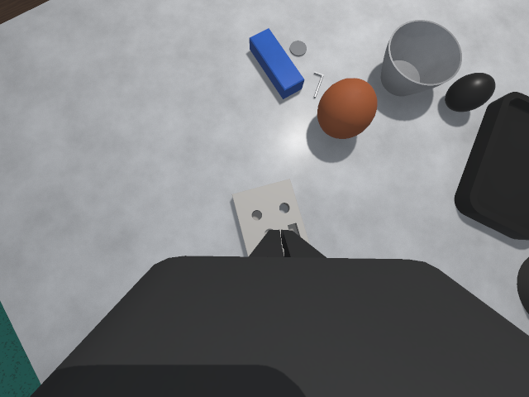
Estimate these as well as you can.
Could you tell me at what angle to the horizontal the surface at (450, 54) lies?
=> 73 degrees.
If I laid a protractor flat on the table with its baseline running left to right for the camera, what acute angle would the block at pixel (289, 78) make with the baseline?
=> 59 degrees.
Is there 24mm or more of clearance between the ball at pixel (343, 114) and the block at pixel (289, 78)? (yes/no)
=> Yes.
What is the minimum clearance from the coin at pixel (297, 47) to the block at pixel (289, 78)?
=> 18mm.
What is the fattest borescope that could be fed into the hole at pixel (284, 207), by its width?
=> 12mm.
